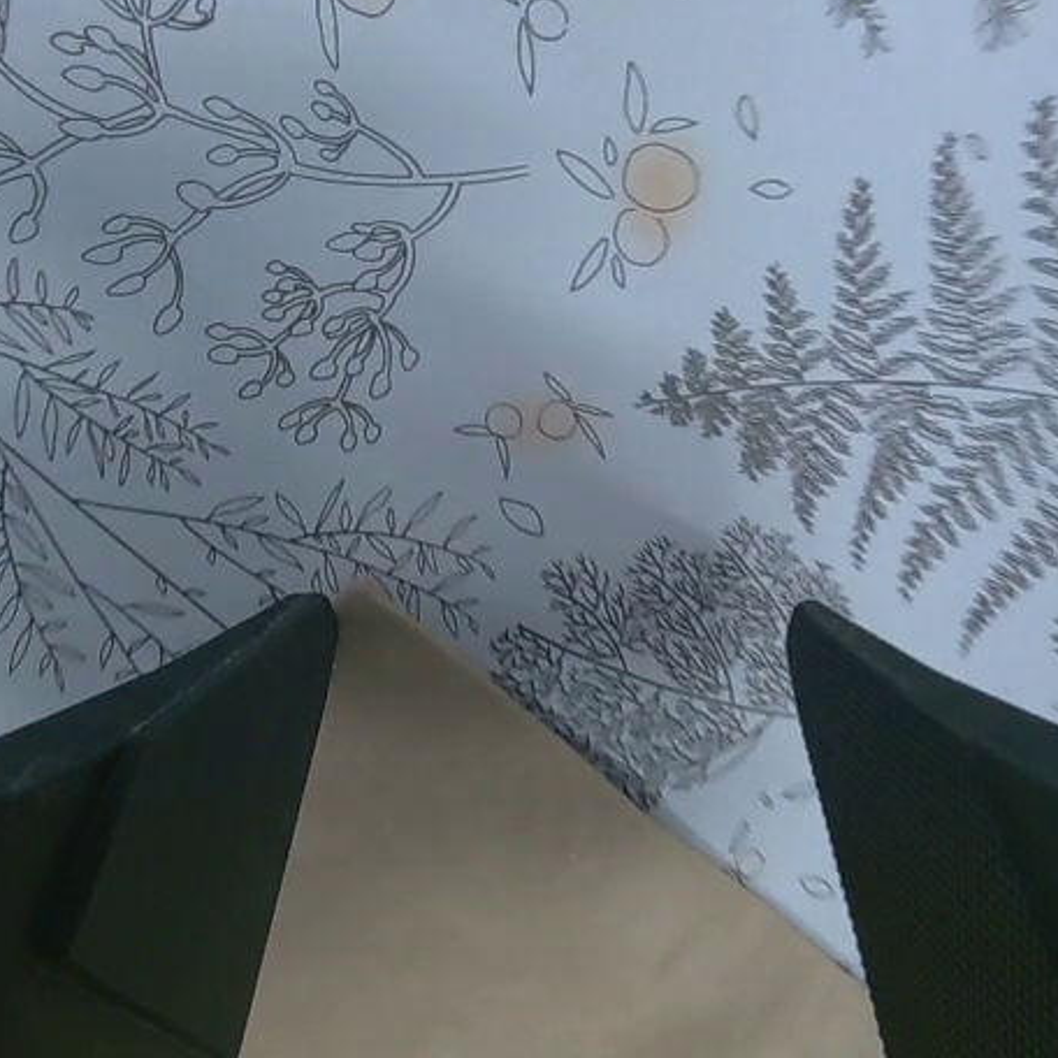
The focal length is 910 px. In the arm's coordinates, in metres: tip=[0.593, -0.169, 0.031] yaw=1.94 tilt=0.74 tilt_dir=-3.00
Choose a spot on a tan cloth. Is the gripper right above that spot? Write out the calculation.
Tan cloth: at (483, 906)
Spot straight below the gripper: (541, 600)
Offset right in the image ≈ -0.011 m
Offset up in the image ≈ -0.060 m
Image right, in the arm's axes = (cos(yaw), sin(yaw)) = (cos(1.94), sin(1.94)) = (-0.361, 0.933)
Image up, in the arm's axes = (-sin(yaw), cos(yaw)) = (-0.933, -0.361)
Move = offset right * image right + offset up * image up = -0.011 * (-0.361, 0.933) + (-0.060) * (-0.933, -0.361) = (0.060, 0.011) m
Goal = tip + move = (0.593, -0.169) + (0.060, 0.011) = (0.653, -0.158) m
Distance to move = sqrt(0.060^2 + 0.011^2) = 0.061 m
Lined up (within 0.02 m)? 0.061 >= 0.02, so no
